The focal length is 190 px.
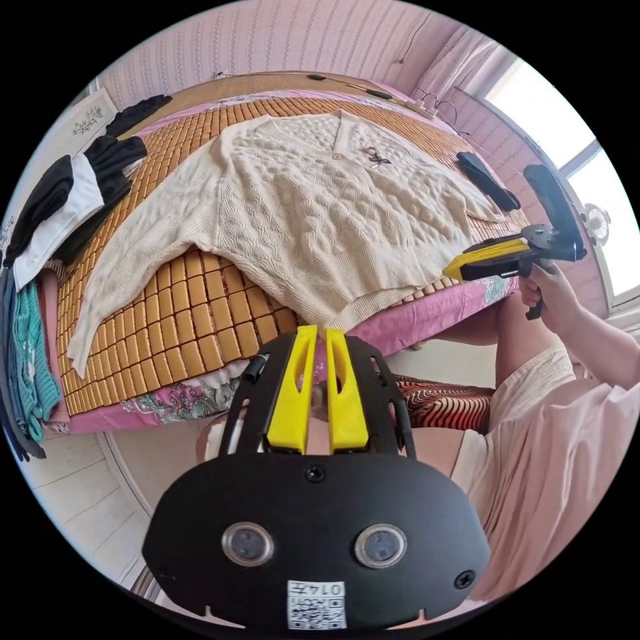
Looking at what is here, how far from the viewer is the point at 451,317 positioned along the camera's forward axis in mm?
291

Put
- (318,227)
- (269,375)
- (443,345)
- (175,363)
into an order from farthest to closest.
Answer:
1. (443,345)
2. (318,227)
3. (175,363)
4. (269,375)

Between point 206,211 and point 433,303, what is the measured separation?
14.48 inches

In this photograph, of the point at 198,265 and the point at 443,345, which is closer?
the point at 198,265

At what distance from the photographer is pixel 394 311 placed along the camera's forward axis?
0.244 meters

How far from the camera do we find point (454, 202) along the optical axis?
0.286 metres

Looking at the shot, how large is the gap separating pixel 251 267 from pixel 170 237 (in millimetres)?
142

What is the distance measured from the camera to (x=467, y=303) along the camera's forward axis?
0.296m

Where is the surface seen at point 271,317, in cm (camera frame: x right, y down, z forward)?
(-5.9, -1.1, 21.0)

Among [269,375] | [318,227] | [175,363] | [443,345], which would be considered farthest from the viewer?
[443,345]

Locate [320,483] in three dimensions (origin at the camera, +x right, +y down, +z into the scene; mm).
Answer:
(-1, 45, 43)

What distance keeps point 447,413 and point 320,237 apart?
332 millimetres

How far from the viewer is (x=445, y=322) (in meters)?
0.292

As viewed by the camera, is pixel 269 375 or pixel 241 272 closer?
pixel 269 375

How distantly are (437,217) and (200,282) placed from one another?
0.399 metres

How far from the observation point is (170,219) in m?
0.197

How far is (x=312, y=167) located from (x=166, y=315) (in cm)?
33.1

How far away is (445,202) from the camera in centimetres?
28.9

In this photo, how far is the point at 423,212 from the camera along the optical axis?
0.271 m

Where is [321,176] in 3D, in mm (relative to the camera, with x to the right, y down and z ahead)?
(-2, -253, 256)

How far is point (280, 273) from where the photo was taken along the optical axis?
8.19 inches

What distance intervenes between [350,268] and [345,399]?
18.7 cm

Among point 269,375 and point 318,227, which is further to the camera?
point 318,227
